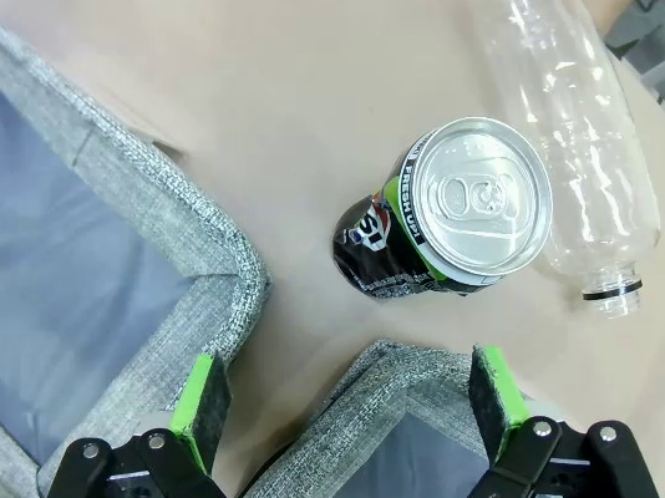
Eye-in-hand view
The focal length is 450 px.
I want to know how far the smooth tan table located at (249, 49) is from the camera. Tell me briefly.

Close to 10.6 in.

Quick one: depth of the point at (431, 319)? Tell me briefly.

10.4 in from the camera.

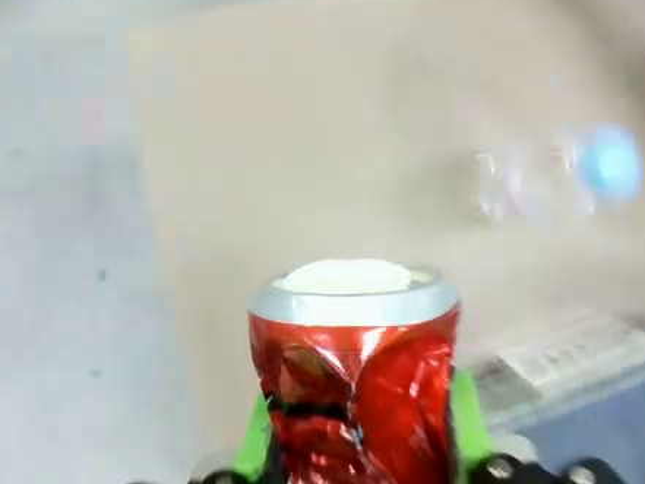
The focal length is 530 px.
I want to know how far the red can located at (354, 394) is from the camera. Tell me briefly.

Close to 4.3 in.

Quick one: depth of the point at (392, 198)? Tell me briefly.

15.4 in from the camera.

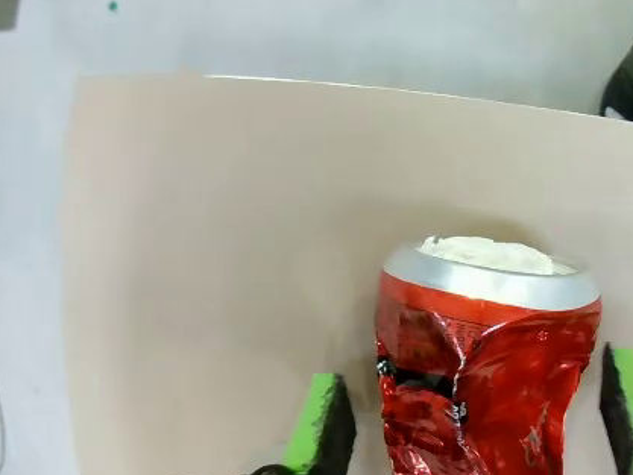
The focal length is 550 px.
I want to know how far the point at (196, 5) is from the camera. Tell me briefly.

Close to 41.8 in.

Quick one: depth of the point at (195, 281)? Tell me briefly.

6.4 in from the camera.

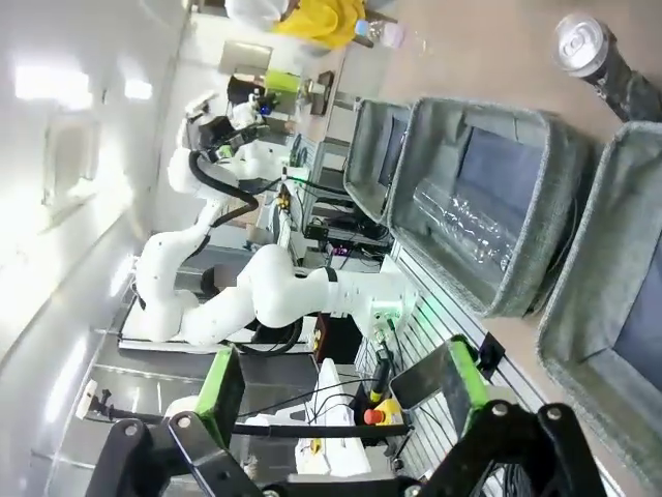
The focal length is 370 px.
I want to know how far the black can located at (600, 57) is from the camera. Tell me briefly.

Close to 7.7 in.

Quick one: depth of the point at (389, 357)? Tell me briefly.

36.7 in from the camera.

